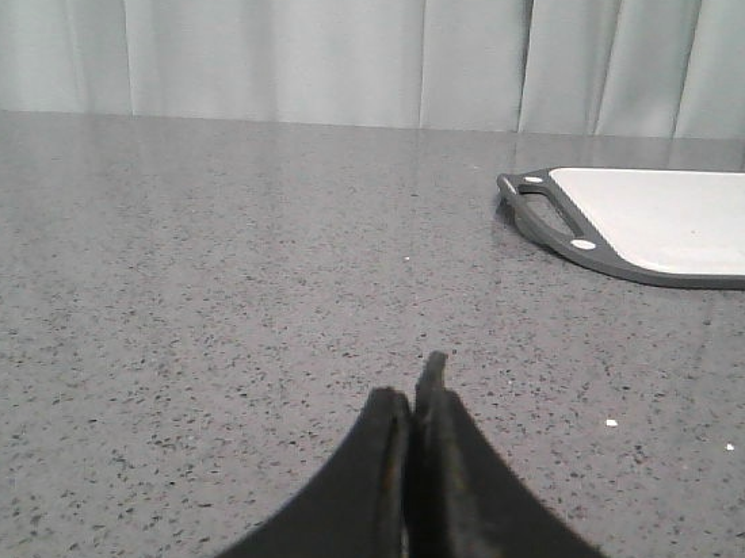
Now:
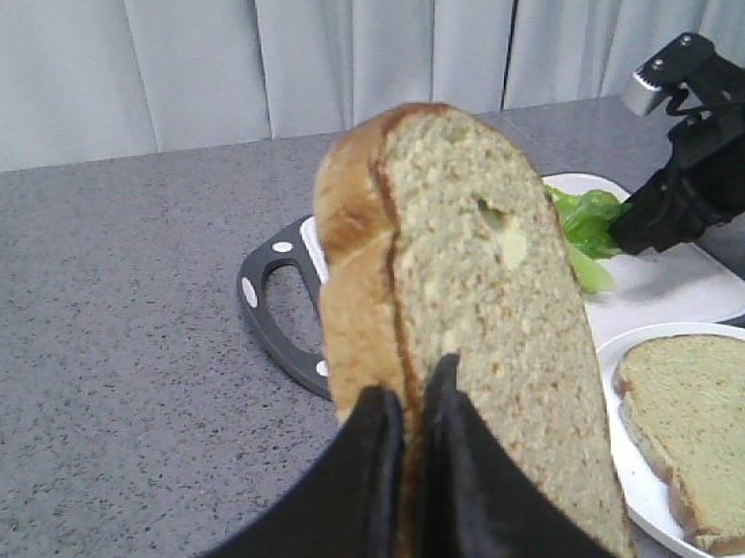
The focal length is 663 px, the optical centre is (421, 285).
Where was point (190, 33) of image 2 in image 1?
[473, 23]
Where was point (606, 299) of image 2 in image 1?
out of view
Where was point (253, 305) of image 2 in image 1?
[514, 192]
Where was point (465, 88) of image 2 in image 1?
[712, 114]
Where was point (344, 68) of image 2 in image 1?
[598, 76]
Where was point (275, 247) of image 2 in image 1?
[527, 178]
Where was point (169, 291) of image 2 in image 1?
[431, 192]
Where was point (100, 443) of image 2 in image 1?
[374, 255]
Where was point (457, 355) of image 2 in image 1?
out of view
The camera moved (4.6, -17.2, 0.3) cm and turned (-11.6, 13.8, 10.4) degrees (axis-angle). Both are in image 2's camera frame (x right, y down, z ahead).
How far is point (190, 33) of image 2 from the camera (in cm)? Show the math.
In image 1: (473, 23)
Lens distortion: small
Corrected for the turn = (473, 23) rotated by (11.6, -13.8, -10.4) degrees = (241, -146)
Parallax in y = -146 - 33 = -179 px
Pixels from centre = -146 - 285 = -431 px
Depth = (focal length * move down - pixels from centre * move ahead) / parallax = (663 * (-17.2) - (-431) * 0.3) / (-179) = (-11403.6 - (-129.3)) / (-179) = -11274.3 / (-179) = 63.0 cm
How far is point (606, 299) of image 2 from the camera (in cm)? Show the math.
In image 1: out of view, so can't triangulate
Depth: about 47.9 cm
